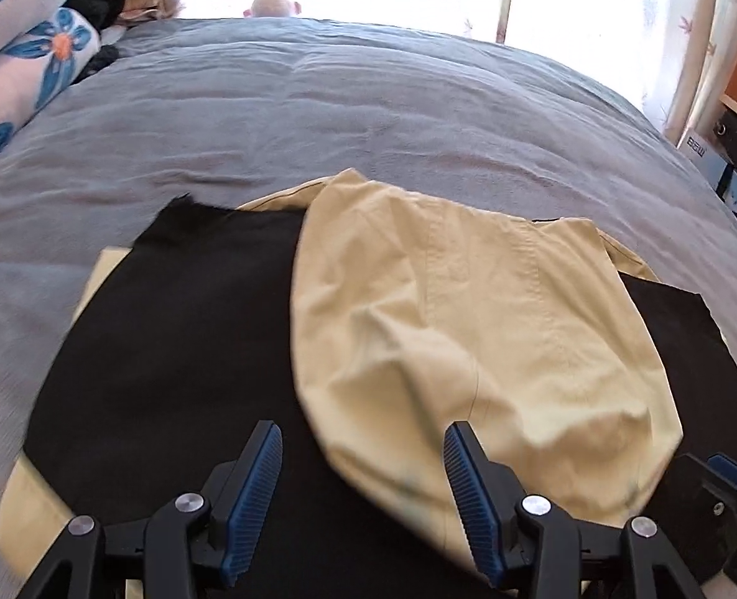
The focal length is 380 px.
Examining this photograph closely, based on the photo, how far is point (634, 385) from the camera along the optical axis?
204mm

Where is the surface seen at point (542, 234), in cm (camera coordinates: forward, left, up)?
(29.1, -14.4, 5.6)

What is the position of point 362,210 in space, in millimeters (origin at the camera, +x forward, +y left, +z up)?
(259, 4, 62)

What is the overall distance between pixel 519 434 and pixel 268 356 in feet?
0.443

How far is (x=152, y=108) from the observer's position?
1.417ft

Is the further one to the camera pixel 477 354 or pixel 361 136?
pixel 361 136

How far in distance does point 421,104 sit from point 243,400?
0.477 meters

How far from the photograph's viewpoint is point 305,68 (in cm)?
55.4

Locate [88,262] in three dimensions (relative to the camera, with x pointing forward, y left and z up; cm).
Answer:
(25.2, 23.0, 3.6)

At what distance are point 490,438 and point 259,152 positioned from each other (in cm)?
35.6

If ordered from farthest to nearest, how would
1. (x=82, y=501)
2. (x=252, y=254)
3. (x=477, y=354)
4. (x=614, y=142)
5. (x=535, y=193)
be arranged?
(x=614, y=142)
(x=535, y=193)
(x=252, y=254)
(x=477, y=354)
(x=82, y=501)

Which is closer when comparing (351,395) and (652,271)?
(351,395)

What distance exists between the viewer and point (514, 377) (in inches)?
8.18

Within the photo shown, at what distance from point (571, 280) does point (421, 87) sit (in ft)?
1.390

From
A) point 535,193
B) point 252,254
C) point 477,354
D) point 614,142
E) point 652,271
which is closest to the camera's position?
point 477,354

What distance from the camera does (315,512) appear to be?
6.05 inches

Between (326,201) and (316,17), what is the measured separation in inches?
44.12

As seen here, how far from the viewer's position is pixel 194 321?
211 mm

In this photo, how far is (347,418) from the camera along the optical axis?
0.171 m

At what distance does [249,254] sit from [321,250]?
0.052 meters

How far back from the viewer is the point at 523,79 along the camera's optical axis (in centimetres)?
70.9

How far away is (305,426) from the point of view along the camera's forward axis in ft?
0.595
